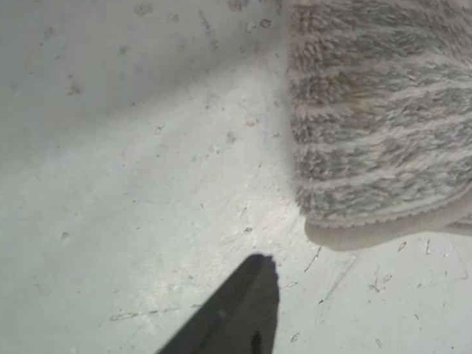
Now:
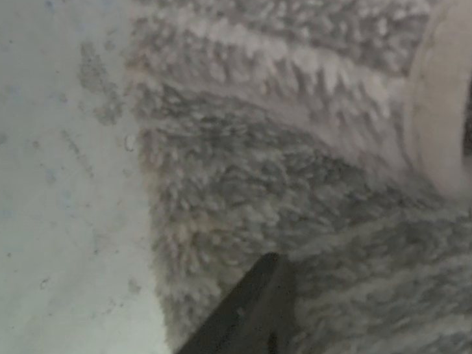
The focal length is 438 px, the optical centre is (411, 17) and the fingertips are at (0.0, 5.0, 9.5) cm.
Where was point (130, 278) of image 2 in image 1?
[229, 131]
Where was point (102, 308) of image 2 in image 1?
[202, 153]
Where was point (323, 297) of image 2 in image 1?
[414, 126]
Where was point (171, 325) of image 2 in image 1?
[318, 137]
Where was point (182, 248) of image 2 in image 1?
[331, 82]
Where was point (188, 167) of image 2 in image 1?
[343, 29]
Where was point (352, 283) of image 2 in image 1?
[428, 119]
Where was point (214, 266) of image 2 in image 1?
[350, 96]
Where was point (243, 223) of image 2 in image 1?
[369, 69]
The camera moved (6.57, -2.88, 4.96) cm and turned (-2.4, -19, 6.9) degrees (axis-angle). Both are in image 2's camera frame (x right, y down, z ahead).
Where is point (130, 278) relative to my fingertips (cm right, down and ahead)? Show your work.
In image 1: (229, 131)
Lens distortion: small
Without the rotation = (229, 131) rotated by (2.4, 19, -6.9) degrees = (397, 115)
Parallax in x = 397 - 130 = 267 px
Pixels from centre = 397 - 411 = -14 px
Depth = (focal length · move right - pixels from centre · move ahead) / parallax = (438 · 6.57 - (-14) · 4.96) / 267 = (2877.66 - (-69.44)) / 267 = 2947.1 / 267 = 11.0 cm
Right of the camera ≈ -7.1 cm
Down from the camera ≈ 6.2 cm
From the fingertips = (right, down, depth) - fingertips = (-7.1, 6.2, 11.0) - (0.0, 5.0, 9.5) = (-7.1, 1.2, 1.5) cm
If I closed now, would that point be between the fingertips? no
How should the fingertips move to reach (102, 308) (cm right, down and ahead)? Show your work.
In image 1: (202, 153)
Lens distortion: small
Without the rotation = (202, 153) rotated by (2.4, 19, -6.9) degrees = (377, 136)
Parallax in x = 377 - 102 = 275 px
Pixels from centre = 377 - 411 = -34 px
Depth = (focal length · move right - pixels from centre · move ahead) / parallax = (438 · 6.57 - (-34) · 4.96) / 275 = (2877.66 - (-168.64)) / 275 = 3046.3 / 275 = 11.1 cm
Right of the camera ≈ -7.9 cm
Down from the camera ≈ 6.9 cm
From the fingertips = (right, down, depth) - fingertips = (-7.9, 6.9, 11.1) - (0.0, 5.0, 9.5) = (-7.9, 1.9, 1.6) cm
If I closed now, would that point be between the fingertips? no
